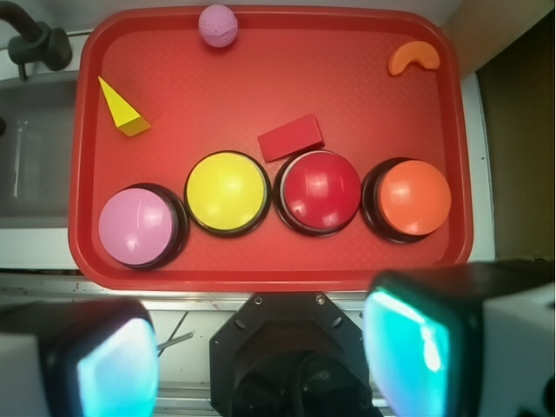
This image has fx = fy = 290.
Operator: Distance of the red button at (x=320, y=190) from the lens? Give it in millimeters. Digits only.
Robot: 260
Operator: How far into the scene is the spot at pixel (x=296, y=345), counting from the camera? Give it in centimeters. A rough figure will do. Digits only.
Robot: 21
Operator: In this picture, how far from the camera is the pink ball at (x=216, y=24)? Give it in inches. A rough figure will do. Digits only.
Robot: 11
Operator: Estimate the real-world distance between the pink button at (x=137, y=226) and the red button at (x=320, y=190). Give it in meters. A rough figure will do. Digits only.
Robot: 0.17
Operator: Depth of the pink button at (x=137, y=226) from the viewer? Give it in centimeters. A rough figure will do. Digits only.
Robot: 25
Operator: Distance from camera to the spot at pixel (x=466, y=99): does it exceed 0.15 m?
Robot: Yes
